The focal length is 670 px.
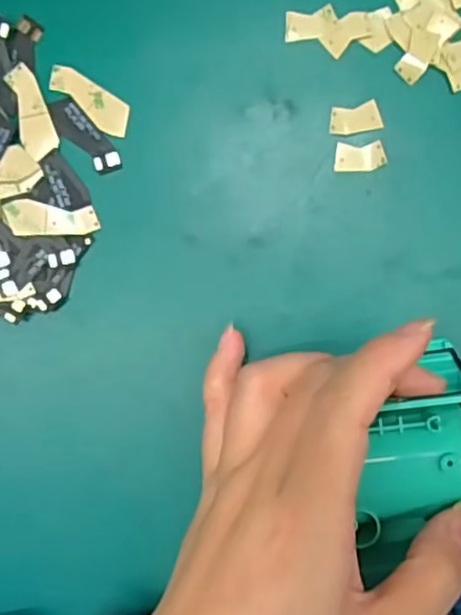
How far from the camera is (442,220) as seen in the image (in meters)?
0.27

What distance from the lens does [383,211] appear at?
0.884 ft

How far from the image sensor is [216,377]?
25.7 cm

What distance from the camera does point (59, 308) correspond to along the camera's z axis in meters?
0.28

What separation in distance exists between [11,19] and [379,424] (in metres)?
0.22

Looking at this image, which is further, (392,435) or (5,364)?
(5,364)

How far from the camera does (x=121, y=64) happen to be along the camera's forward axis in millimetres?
281

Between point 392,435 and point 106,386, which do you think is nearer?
point 392,435

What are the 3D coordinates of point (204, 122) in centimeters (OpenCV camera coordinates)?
(-1.0, -7.4, 27.8)

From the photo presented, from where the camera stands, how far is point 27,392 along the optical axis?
0.28m

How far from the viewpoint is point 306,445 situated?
8.13 inches

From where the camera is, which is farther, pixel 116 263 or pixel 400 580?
pixel 116 263

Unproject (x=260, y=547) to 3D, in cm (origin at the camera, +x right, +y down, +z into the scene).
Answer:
(0.9, 7.5, 20.3)

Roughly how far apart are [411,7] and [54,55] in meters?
0.14

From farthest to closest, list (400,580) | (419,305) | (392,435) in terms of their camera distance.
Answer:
(419,305)
(392,435)
(400,580)

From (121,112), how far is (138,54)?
0.02 metres

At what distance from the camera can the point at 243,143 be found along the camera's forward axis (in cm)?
27.6

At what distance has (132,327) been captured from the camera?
282 mm

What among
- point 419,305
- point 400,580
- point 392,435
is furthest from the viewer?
point 419,305

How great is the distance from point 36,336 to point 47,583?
107 mm

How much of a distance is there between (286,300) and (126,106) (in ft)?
0.34

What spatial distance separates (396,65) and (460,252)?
78mm

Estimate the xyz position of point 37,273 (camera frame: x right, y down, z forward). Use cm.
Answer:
(-7.9, -1.3, 28.0)
